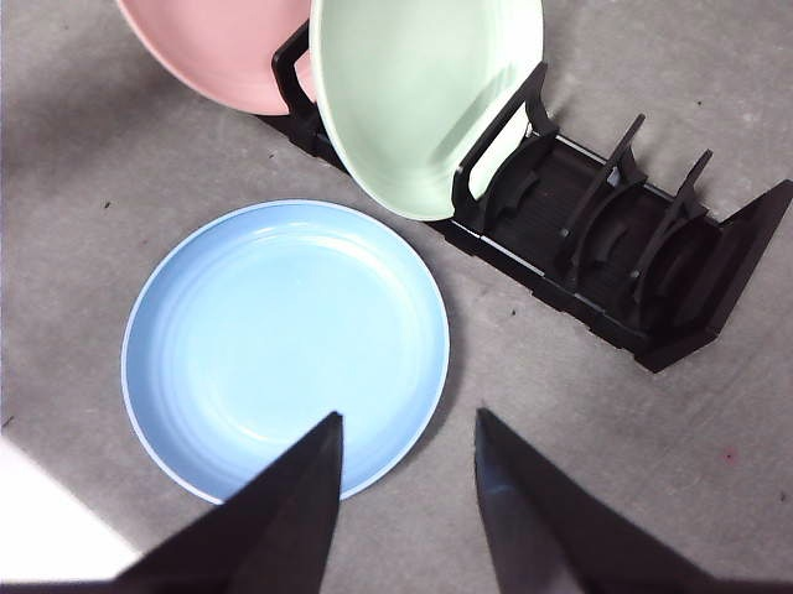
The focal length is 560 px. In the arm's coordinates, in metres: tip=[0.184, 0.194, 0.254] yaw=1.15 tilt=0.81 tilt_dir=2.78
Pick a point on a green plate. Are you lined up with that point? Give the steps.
Green plate: pixel (420, 100)
Where the gripper would land if it went straight down: (424, 510)
Gap right in the picture ≈ -0.001 m
Gap up in the picture ≈ 0.252 m
Picture right, in the arm's axes = (cos(yaw), sin(yaw)) = (cos(1.15), sin(1.15)) = (0.408, 0.913)
Picture up, in the arm's axes = (-sin(yaw), cos(yaw)) = (-0.913, 0.408)
Move = gap right · picture right + gap up · picture up = -0.001 · (0.408, 0.913) + 0.252 · (-0.913, 0.408) = (-0.230, 0.102) m
Target = tip + move = (0.184, 0.194) + (-0.230, 0.102) = (-0.046, 0.296) m
Distance to move = √((-0.230)² + 0.102²) = 0.252 m
Lined up (within 0.02 m)? 0.252 ≥ 0.02, so no
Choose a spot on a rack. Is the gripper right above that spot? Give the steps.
Rack: pixel (618, 246)
Where the gripper would land if it went straight down: (424, 510)
Gap right in the picture ≈ 0.138 m
Gap up in the picture ≈ 0.176 m
Picture right, in the arm's axes = (cos(yaw), sin(yaw)) = (cos(1.15), sin(1.15)) = (0.408, 0.913)
Picture up, in the arm's axes = (-sin(yaw), cos(yaw)) = (-0.913, 0.408)
Move = gap right · picture right + gap up · picture up = 0.138 · (0.408, 0.913) + 0.176 · (-0.913, 0.408) = (-0.104, 0.198) m
Target = tip + move = (0.184, 0.194) + (-0.104, 0.198) = (0.080, 0.392) m
Distance to move = √((-0.104)² + 0.198²) = 0.224 m
Lined up (within 0.02 m)? 0.224 ≥ 0.02, so no
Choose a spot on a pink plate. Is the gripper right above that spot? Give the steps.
Pink plate: pixel (229, 43)
Where the gripper would land if it went straight down: (424, 510)
Gap right in the picture ≈ -0.136 m
Gap up in the picture ≈ 0.301 m
Picture right, in the arm's axes = (cos(yaw), sin(yaw)) = (cos(1.15), sin(1.15)) = (0.408, 0.913)
Picture up, in the arm's axes = (-sin(yaw), cos(yaw)) = (-0.913, 0.408)
Move = gap right · picture right + gap up · picture up = -0.136 · (0.408, 0.913) + 0.301 · (-0.913, 0.408) = (-0.330, -0.001) m
Target = tip + move = (0.184, 0.194) + (-0.330, -0.001) = (-0.146, 0.193) m
Distance to move = √((-0.330)² + (-0.001)²) = 0.330 m
Lined up (within 0.02 m)? 0.330 ≥ 0.02, so no
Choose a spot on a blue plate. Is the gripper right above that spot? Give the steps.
Blue plate: pixel (285, 345)
Where the gripper would land if it went straight down: (424, 510)
Gap right in the picture ≈ -0.092 m
Gap up in the picture ≈ 0.100 m
Picture right, in the arm's axes = (cos(yaw), sin(yaw)) = (cos(1.15), sin(1.15)) = (0.408, 0.913)
Picture up, in the arm's axes = (-sin(yaw), cos(yaw)) = (-0.913, 0.408)
Move = gap right · picture right + gap up · picture up = -0.092 · (0.408, 0.913) + 0.100 · (-0.913, 0.408) = (-0.129, -0.043) m
Target = tip + move = (0.184, 0.194) + (-0.129, -0.043) = (0.055, 0.151) m
Distance to move = √((-0.129)² + (-0.043)²) = 0.136 m
Lined up (within 0.02 m)? 0.136 ≥ 0.02, so no
